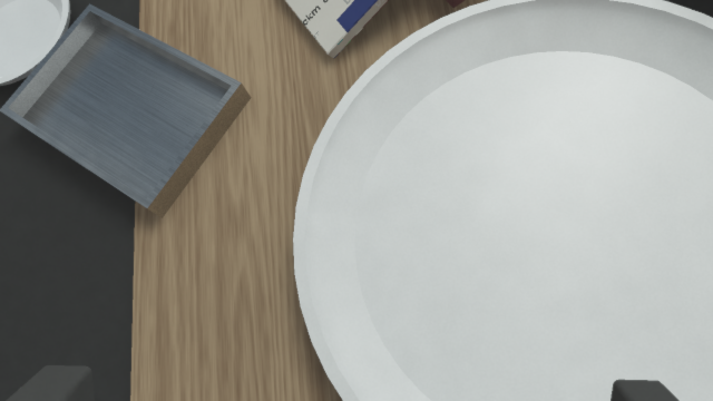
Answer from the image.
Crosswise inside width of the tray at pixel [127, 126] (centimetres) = 6
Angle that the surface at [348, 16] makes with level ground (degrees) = 23
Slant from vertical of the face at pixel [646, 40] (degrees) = 59
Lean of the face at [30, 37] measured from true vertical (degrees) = 90
